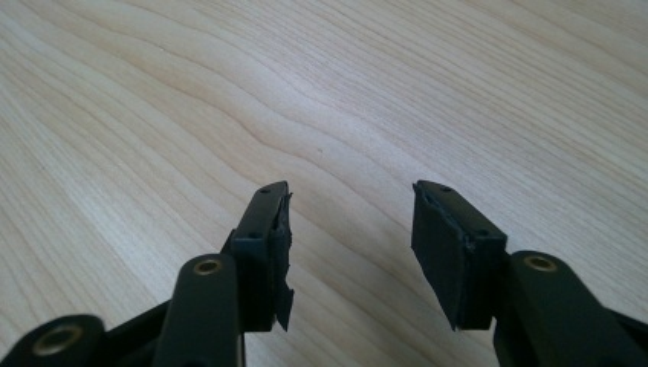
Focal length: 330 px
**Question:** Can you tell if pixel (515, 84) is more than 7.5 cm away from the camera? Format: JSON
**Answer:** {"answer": true}

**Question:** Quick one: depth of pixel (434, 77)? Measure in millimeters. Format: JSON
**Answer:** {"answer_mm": 139}

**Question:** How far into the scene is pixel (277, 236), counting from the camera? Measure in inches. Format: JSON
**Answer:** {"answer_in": 2.9}

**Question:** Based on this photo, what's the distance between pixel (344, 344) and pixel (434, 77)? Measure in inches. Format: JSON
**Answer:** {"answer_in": 4.3}

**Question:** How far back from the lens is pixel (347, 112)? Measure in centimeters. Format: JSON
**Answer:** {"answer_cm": 13.7}

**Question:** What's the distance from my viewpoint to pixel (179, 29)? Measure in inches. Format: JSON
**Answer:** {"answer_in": 6.2}

